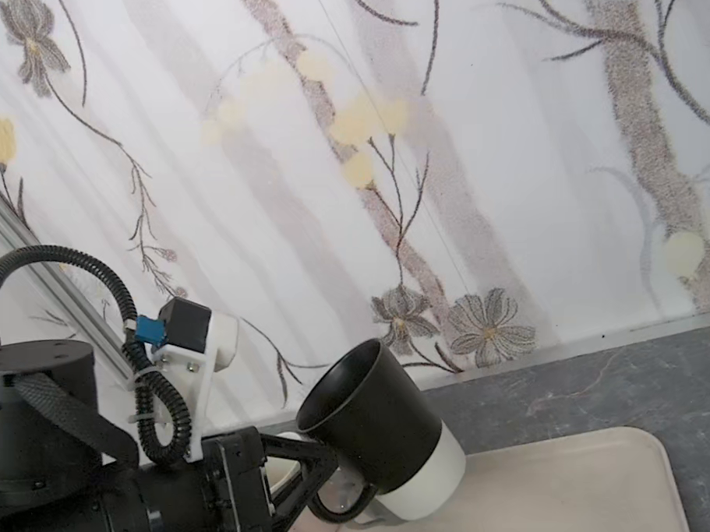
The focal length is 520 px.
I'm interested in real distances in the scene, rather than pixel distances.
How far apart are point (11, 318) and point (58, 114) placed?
30.2 cm

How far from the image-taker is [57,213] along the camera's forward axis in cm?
79.1

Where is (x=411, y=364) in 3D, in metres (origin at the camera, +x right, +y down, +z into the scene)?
(0.072, 0.128, 0.733)

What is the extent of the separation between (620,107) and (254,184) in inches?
15.36

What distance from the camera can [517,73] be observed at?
0.547m

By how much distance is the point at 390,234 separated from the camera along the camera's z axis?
0.658m

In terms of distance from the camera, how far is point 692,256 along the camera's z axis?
0.570m

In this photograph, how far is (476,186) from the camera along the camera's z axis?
0.603 metres

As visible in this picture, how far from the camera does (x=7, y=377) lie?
0.676ft

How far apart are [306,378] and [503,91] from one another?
1.482ft

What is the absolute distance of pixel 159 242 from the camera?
761 millimetres

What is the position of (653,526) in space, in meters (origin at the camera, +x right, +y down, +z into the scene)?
(0.220, 0.186, 0.422)

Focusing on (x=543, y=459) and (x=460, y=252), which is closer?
(x=543, y=459)

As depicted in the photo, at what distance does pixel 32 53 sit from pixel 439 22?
523 millimetres

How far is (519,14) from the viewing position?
52.8cm

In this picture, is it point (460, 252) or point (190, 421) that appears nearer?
point (190, 421)

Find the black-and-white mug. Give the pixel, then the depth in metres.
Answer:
[379, 417], 0.349 metres

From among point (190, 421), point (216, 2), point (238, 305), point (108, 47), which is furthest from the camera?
point (238, 305)
